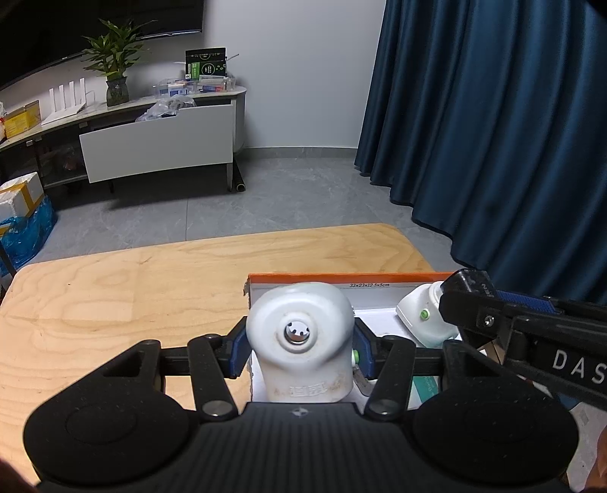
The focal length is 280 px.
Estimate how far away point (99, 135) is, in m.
0.746
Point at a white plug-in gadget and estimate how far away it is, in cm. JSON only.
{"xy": [300, 327], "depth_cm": 10.4}
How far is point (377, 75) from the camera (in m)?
1.214
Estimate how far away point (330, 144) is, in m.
1.646
